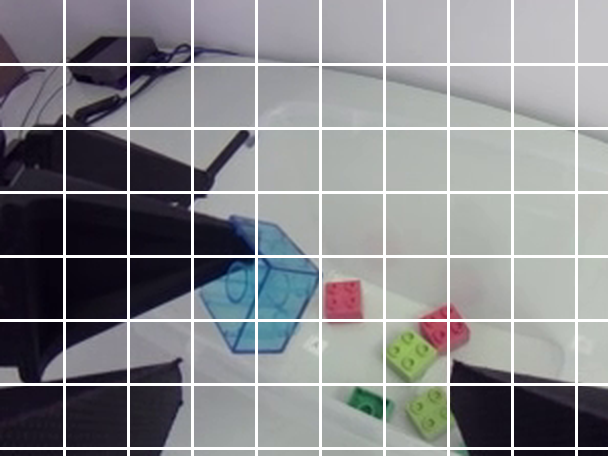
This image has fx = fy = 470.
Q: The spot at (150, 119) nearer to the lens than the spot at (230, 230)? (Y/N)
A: N
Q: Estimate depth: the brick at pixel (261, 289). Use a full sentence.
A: The brick at pixel (261, 289) appears at a camera distance of 139 mm.
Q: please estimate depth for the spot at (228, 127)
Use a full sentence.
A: The depth of the spot at (228, 127) is 655 mm.
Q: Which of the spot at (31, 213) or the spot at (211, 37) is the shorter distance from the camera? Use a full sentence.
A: Comparing the spot at (31, 213) with the spot at (211, 37), the nearer to the camera is the spot at (31, 213).
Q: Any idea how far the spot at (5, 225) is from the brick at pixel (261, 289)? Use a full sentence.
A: A straight line from the spot at (5, 225) to the brick at pixel (261, 289) would be 76 mm long.
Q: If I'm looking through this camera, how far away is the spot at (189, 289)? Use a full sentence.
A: The estimated depth of the spot at (189, 289) from the camera is 139 mm.
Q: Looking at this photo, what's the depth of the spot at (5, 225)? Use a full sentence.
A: Looking through the camera, the spot at (5, 225) is about 95 mm away.
